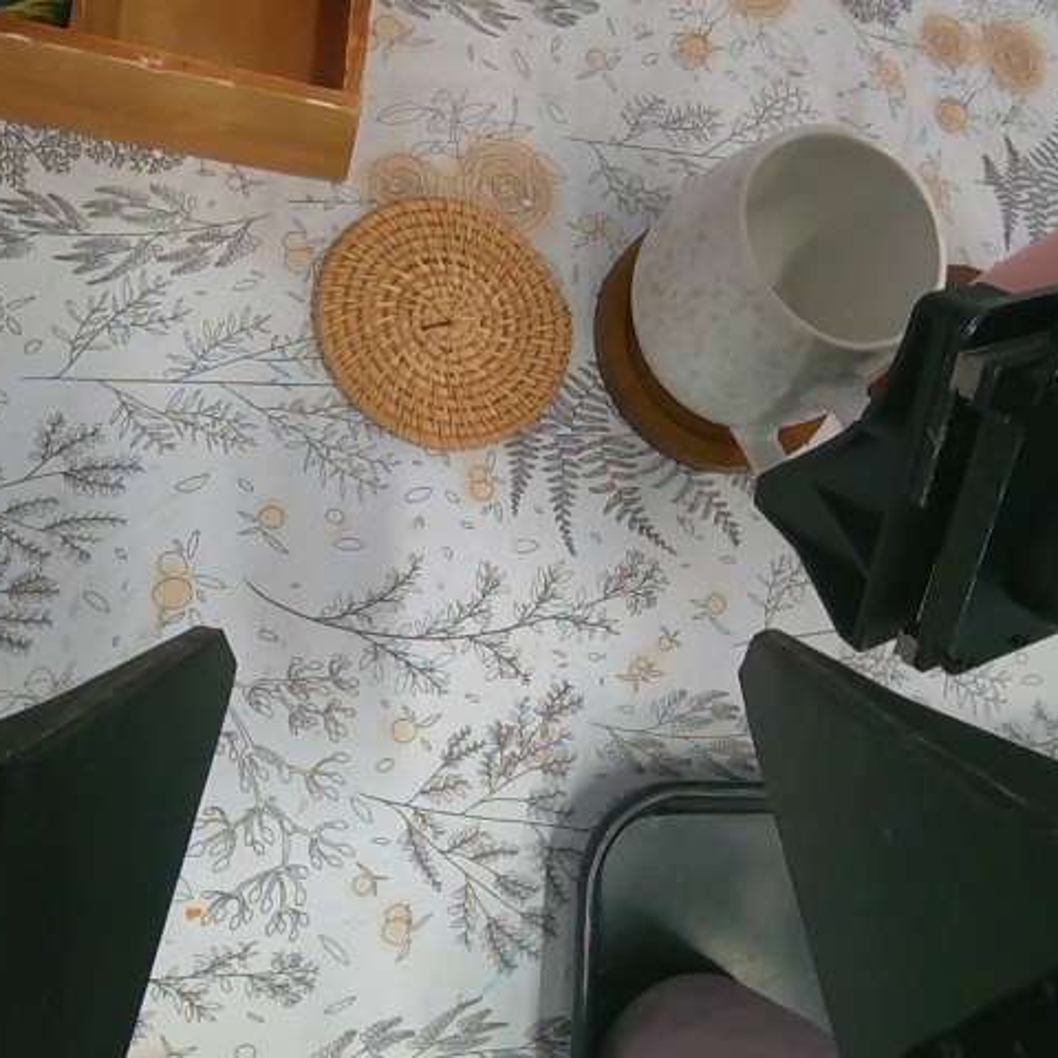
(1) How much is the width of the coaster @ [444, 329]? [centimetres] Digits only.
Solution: 9.9
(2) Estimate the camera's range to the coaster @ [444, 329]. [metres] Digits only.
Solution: 0.324
